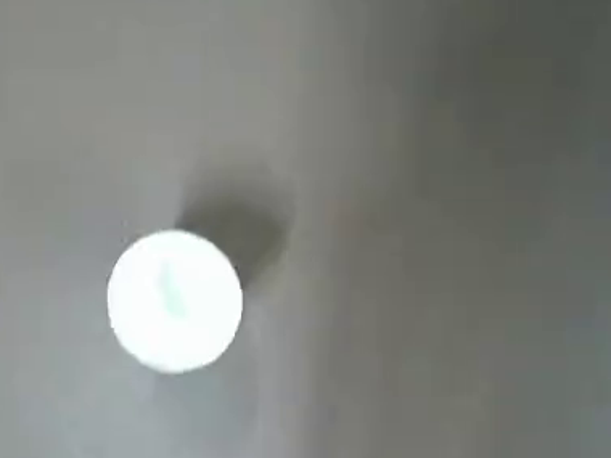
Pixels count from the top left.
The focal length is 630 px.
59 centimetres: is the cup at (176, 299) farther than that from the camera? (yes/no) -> No
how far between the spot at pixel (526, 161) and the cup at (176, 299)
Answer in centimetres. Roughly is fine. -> 25 centimetres
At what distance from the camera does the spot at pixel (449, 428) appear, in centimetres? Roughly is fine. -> 42 centimetres
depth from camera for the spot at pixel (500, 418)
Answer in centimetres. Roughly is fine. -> 43 centimetres
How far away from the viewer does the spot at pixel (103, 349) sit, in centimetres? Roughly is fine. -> 42 centimetres
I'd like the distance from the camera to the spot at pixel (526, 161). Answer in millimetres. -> 426 millimetres
